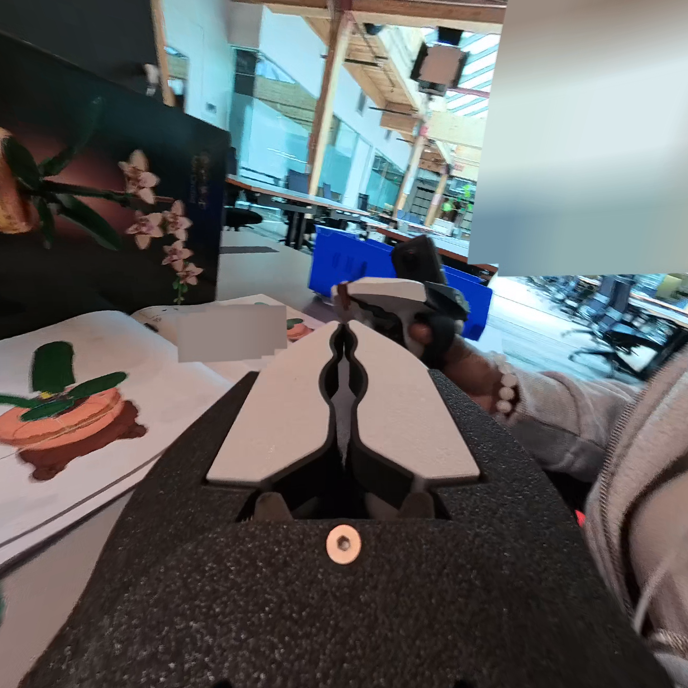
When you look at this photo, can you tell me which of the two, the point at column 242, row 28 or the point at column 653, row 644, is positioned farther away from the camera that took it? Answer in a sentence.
The point at column 242, row 28 is farther.
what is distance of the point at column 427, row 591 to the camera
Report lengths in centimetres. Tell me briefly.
Around 4.4 cm.
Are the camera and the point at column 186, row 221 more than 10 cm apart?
yes
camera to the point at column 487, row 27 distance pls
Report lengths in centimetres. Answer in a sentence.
The point at column 487, row 27 sits about 308.8 cm away.
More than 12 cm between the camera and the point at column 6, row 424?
yes
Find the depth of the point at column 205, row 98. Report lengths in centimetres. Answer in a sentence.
That's 424.4 cm.
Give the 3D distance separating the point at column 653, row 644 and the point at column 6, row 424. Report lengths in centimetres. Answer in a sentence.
I'd say 34.4 cm.
